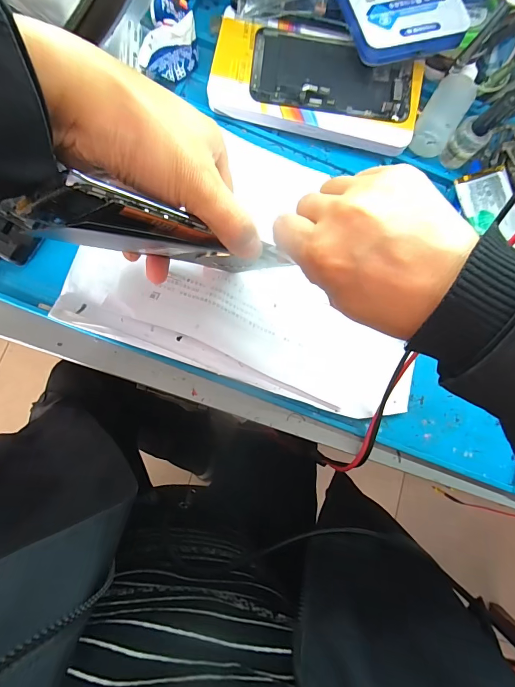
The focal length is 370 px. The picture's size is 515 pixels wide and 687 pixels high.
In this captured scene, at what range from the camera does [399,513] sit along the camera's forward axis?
1.048 metres

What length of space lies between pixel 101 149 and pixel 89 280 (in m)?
0.146

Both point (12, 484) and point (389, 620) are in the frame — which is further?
point (12, 484)

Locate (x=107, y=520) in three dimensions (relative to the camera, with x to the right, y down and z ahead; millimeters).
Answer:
(-85, 101, 208)

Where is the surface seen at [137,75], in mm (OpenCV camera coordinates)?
(-56, -124, 170)

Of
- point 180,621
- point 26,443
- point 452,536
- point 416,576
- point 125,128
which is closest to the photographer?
point 125,128

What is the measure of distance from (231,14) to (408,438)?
404 millimetres

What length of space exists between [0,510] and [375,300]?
0.908 feet

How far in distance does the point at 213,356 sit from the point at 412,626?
0.231m

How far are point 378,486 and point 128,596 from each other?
96.4 centimetres

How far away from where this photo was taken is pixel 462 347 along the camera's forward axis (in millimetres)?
183

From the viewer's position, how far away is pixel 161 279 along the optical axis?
10.75 inches

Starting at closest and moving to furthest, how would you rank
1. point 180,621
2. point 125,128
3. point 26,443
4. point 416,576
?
point 125,128 < point 180,621 < point 416,576 < point 26,443

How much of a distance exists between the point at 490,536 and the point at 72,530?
4.023 feet

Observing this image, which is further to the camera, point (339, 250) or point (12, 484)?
point (12, 484)

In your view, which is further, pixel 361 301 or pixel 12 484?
pixel 12 484

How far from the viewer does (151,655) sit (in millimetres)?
222

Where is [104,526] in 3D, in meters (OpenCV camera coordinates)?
(-0.086, 0.102, 0.205)

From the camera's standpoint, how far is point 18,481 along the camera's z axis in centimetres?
29.3

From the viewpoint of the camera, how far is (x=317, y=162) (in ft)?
1.129

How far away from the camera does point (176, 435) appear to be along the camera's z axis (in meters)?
0.755

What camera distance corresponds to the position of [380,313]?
191 mm

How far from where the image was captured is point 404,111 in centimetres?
32.4
